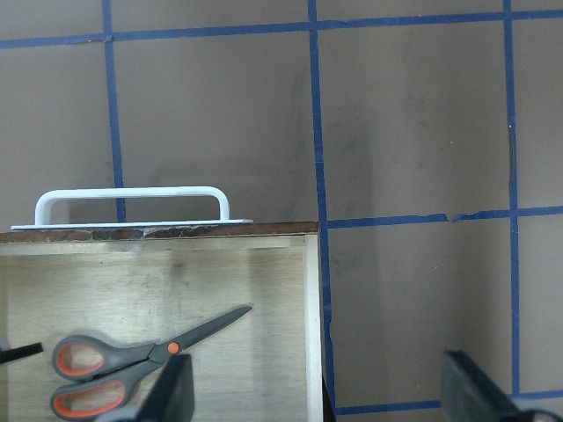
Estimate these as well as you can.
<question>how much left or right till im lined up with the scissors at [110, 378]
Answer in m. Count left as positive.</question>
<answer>0.17</answer>
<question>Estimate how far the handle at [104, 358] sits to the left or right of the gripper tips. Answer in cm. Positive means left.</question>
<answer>18</answer>
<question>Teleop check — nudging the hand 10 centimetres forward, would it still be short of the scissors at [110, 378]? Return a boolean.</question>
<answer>True</answer>
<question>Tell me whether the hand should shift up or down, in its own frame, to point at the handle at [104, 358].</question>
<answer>down</answer>
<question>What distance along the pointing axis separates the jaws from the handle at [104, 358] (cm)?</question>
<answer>21</answer>
